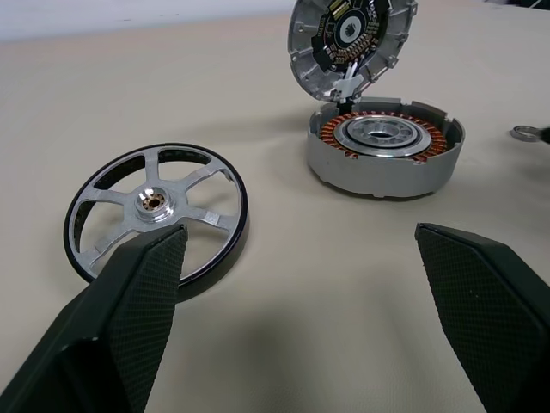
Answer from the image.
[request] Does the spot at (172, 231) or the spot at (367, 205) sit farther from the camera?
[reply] The spot at (367, 205)
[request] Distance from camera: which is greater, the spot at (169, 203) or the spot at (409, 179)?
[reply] The spot at (409, 179)
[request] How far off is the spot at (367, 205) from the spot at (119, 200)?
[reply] 13.1cm
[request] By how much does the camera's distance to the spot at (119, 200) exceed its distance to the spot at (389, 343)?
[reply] 3.4cm
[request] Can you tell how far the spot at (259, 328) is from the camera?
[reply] 13.3cm
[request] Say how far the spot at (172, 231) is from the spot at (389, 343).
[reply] 8.7cm
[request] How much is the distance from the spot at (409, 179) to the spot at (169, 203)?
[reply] 12.5cm
